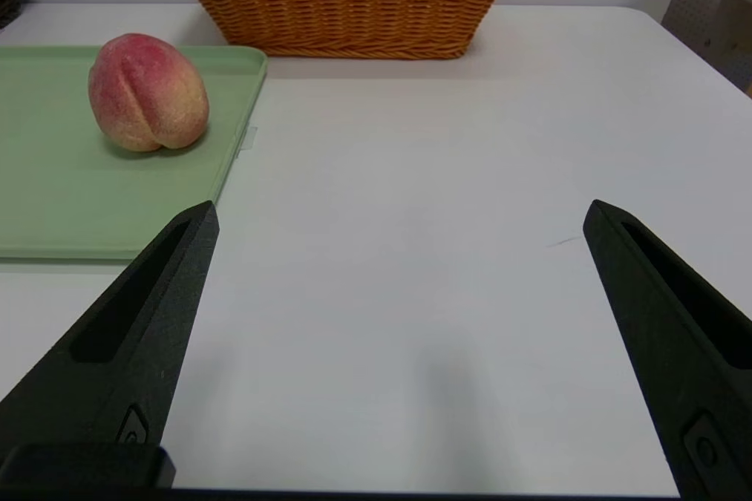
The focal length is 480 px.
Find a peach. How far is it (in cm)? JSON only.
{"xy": [148, 92], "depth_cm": 28.9}
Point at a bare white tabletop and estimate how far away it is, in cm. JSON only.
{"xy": [398, 278], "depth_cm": 24.9}
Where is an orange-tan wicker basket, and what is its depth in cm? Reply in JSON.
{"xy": [355, 14], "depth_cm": 41.3}
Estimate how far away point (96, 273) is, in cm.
25.2
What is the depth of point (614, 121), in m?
0.368
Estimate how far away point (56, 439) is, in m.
0.061
